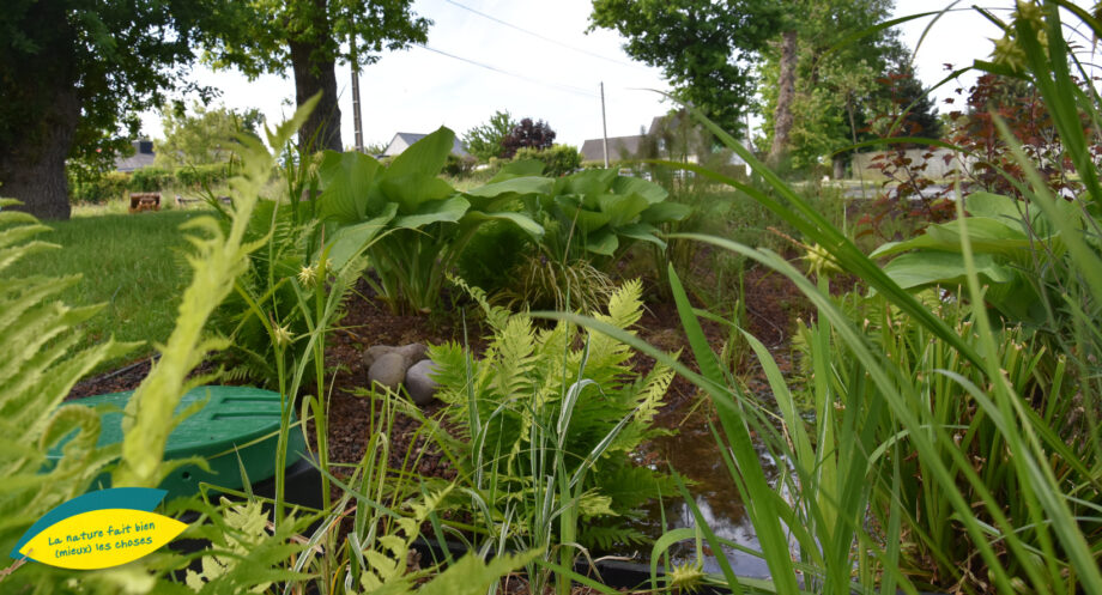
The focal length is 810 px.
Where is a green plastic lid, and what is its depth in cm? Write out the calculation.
Location: (211, 437)
Endpoints: (62, 439), (302, 437)
Size in pixels = √((302 - 62)² + (439 - 437)²) = 240 px
Real size ≈ 55.0 cm
Distance = focal length · real size / size in pixels = 810 · 55.0 / 240 = 185.6 cm
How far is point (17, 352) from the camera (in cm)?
94.1
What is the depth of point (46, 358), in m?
0.939
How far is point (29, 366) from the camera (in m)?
0.939
